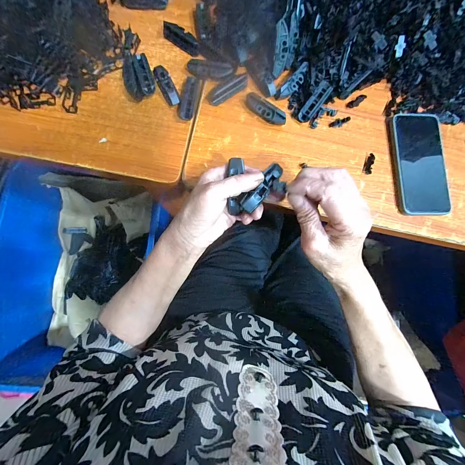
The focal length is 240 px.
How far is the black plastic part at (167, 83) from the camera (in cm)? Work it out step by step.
Edge pixels: (156, 66), (176, 105)
Real span ~ 6.9 cm
Apparent span = sqrt((176 - 156)**2 + (105 - 66)**2) = 44 px
Distance = focal length * real span / apparent span = 240 * 6.9 / 44 = 37.6 cm
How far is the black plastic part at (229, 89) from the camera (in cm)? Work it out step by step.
Edge pixels: (207, 101), (247, 75)
Real span ~ 7.6 cm
Apparent span = sqrt((247 - 207)**2 + (101 - 75)**2) = 48 px
Distance = focal length * real span / apparent span = 240 * 7.6 / 48 = 38.0 cm
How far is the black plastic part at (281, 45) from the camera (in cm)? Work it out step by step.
Edge pixels: (282, 18), (277, 78)
Real span ~ 9.2 cm
Apparent span = sqrt((282 - 277)**2 + (78 - 18)**2) = 60 px
Distance = focal length * real span / apparent span = 240 * 9.2 / 60 = 36.8 cm
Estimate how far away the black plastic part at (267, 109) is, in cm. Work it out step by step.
Edge pixels: (245, 97), (285, 123)
Real span ~ 7.3 cm
Apparent span = sqrt((285 - 245)**2 + (123 - 97)**2) = 48 px
Distance = focal length * real span / apparent span = 240 * 7.3 / 48 = 36.5 cm
